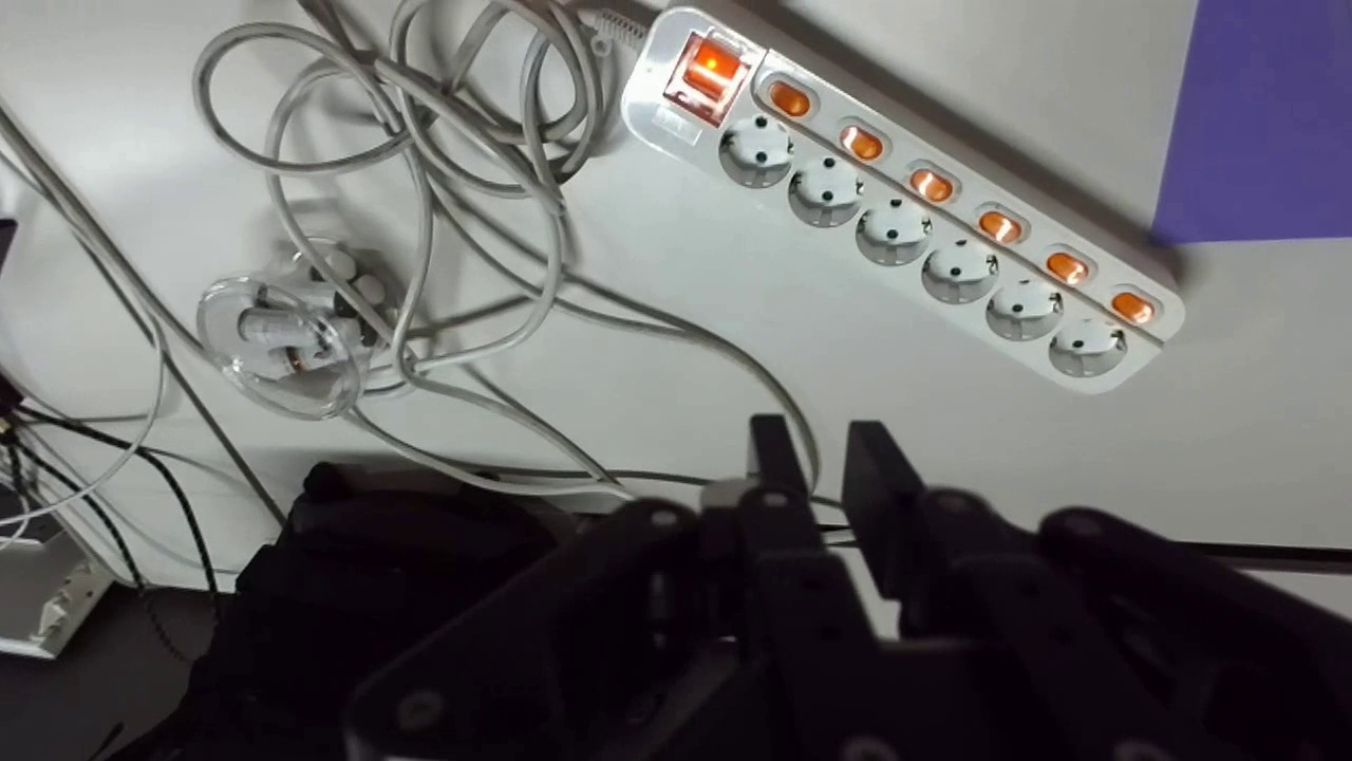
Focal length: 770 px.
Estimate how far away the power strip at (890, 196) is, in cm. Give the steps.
Physical span ≈ 31.3 cm
Endpoints: (644, 47), (1155, 356)
Span in the image = √((1155 - 644)² + (356 - 47)²) = 597 px
Distance from the camera = focal length · physical span / span in the image = 770 · 31.3 / 597 = 40.4 cm
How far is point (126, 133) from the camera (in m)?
0.531
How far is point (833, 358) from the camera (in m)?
0.511
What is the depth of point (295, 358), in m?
0.531
